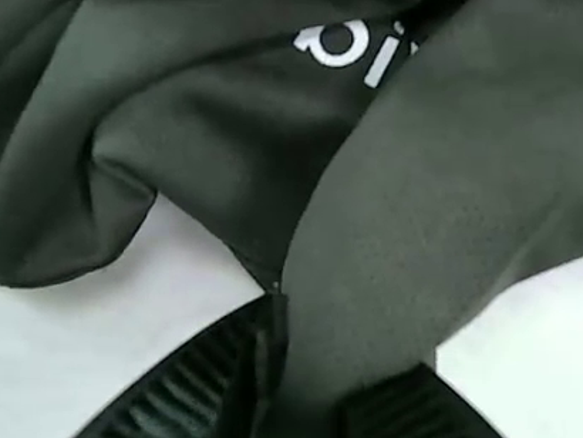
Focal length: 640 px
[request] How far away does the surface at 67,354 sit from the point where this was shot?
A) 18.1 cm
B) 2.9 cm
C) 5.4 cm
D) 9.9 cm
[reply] A) 18.1 cm
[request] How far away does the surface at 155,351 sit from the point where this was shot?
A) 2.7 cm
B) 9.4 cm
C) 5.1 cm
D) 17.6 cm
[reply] D) 17.6 cm
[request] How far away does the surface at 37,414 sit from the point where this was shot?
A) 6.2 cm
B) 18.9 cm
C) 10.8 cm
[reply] B) 18.9 cm
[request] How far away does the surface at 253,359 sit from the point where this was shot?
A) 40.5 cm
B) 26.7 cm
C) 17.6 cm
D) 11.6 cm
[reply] D) 11.6 cm
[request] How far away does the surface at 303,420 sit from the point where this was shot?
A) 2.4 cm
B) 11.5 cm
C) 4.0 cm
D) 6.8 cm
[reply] B) 11.5 cm
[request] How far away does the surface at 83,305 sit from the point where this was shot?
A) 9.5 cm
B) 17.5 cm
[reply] B) 17.5 cm
